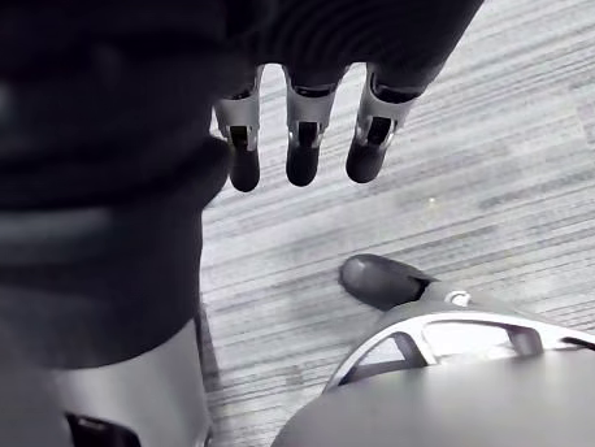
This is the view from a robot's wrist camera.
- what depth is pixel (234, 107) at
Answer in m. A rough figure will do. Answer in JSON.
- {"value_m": 0.14}
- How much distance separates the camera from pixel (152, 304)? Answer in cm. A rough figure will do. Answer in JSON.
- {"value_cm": 7}
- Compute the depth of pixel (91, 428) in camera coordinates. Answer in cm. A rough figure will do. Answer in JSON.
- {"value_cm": 7}
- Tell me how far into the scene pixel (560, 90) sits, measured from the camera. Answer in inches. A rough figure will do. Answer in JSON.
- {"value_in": 20}
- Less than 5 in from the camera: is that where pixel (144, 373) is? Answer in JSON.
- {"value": true}
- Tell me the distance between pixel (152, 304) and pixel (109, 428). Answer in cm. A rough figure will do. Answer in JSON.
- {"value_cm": 3}
